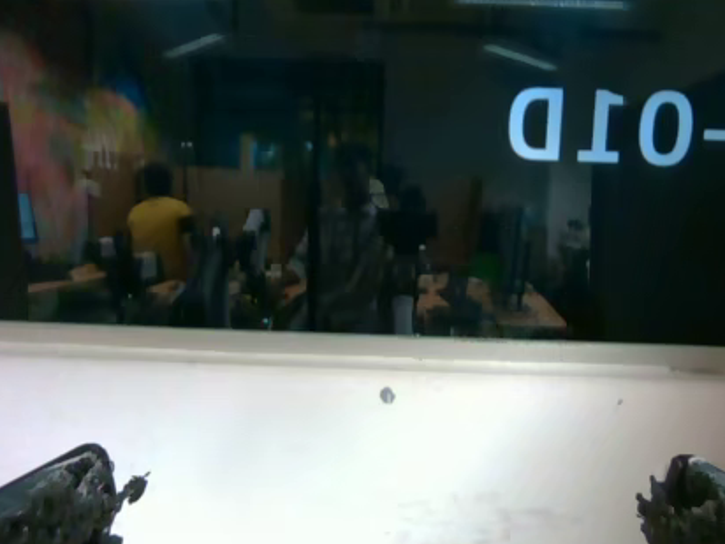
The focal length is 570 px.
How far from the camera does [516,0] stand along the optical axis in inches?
26.03

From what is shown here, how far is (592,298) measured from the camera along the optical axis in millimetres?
702

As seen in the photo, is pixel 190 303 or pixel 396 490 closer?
pixel 396 490

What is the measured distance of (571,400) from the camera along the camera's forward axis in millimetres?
664

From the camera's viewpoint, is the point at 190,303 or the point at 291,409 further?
the point at 190,303

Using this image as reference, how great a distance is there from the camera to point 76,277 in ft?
2.498

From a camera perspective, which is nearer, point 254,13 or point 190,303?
point 254,13

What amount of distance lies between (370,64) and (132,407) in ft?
1.662

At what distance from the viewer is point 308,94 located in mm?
702

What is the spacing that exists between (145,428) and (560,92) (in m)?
0.648

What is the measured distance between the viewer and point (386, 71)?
0.689 m

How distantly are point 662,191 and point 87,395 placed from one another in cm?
74.6

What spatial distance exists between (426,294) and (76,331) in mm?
446

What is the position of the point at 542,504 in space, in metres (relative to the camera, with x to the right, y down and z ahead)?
(0.221, 0.283, 0.684)

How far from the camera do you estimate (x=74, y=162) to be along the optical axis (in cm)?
74.2

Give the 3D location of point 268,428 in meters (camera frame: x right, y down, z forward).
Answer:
(-0.113, 0.189, 0.698)

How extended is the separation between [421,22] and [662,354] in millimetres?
502

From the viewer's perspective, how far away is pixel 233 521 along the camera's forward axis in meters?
0.718

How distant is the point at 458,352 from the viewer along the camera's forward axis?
27.04 inches

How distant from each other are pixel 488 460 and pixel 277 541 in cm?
28.2

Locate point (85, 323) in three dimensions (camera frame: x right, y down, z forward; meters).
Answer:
(-0.362, 0.067, 0.767)
